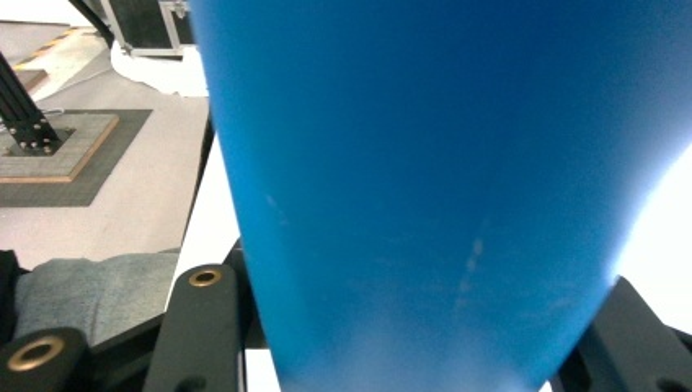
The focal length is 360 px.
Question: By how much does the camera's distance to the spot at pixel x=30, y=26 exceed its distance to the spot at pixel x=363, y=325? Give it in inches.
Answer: 90.7

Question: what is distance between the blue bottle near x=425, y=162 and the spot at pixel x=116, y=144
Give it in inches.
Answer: 64.9

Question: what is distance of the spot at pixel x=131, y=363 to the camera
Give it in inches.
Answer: 2.7

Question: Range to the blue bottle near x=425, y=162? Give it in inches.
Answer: 1.6

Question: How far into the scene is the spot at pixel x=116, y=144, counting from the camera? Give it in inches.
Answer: 55.0

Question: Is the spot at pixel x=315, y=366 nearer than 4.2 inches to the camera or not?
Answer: yep

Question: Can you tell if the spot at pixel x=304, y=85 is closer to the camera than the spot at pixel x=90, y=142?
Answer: yep

